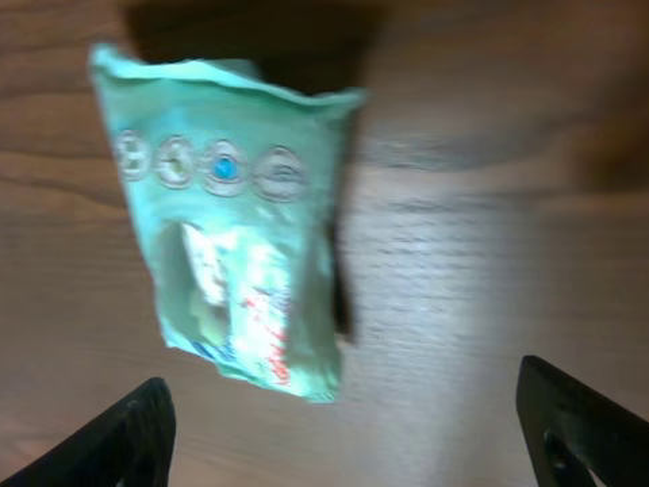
How should the TCP move vertically in its camera image, up or down, to point straight at the teal packet at [227, 142]?
(a) down
(b) up
-> (b)
Estimate the camera's range to the teal packet at [227, 142].
(a) 18.6 cm
(b) 10.6 cm
-> (b)
To center the gripper on the teal packet at [227, 142], go left or right?
(a) left
(b) right
-> (a)
